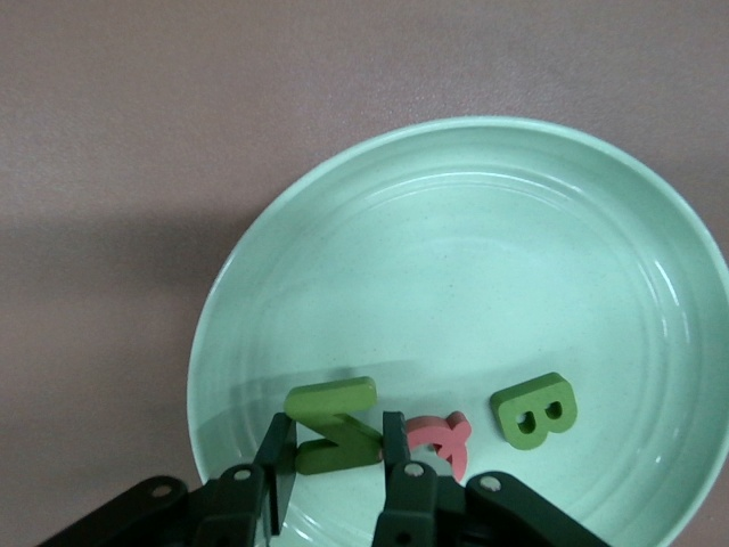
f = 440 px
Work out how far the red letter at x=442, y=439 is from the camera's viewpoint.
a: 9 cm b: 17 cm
b

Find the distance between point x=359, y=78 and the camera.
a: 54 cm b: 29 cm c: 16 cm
c

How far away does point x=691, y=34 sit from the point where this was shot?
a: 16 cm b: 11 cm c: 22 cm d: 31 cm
a

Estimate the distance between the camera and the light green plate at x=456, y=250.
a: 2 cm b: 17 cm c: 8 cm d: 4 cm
b

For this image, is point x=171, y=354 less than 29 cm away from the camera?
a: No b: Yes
b

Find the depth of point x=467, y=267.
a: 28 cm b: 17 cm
b

